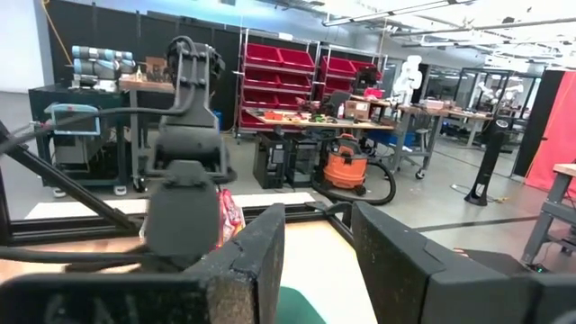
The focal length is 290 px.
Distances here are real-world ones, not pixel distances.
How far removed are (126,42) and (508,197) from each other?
548.9 centimetres

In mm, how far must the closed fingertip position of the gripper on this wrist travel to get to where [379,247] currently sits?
33

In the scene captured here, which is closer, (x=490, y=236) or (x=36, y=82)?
(x=490, y=236)

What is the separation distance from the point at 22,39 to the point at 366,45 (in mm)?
5296

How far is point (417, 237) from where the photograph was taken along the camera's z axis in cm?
7.5

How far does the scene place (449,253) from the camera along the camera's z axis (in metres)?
0.066

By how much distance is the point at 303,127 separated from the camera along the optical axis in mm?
3223

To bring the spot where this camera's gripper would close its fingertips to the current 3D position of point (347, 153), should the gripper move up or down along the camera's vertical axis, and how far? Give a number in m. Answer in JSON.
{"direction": "up", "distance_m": 0.119}

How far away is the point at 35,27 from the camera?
378.0cm

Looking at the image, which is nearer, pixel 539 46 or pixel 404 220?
pixel 404 220

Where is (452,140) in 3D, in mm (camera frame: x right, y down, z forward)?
(3428, -462, 6075)

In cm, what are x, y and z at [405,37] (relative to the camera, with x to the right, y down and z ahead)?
(214.2, -231.9, 532.6)

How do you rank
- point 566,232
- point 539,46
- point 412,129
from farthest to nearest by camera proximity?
point 539,46 → point 412,129 → point 566,232

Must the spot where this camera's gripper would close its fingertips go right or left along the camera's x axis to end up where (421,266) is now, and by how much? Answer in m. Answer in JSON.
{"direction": "right", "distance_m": 0.017}

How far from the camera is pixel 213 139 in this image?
324 millimetres

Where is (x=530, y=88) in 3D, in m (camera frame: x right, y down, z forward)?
(4.025, -1.238, 4.788)

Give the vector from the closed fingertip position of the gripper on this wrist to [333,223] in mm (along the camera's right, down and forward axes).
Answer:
(109, 148, 683)

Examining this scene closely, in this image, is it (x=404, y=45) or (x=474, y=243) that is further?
(x=404, y=45)

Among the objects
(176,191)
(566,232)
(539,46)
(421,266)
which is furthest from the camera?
(539,46)

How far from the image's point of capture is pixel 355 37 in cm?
544.5

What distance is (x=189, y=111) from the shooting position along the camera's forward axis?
0.348 metres

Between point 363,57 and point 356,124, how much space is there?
7.659ft

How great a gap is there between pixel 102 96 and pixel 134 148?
0.531 meters

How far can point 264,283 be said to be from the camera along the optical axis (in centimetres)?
6.7

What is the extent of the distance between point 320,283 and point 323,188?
2645 millimetres

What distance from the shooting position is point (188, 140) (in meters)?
0.312

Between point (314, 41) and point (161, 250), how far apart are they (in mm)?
5065
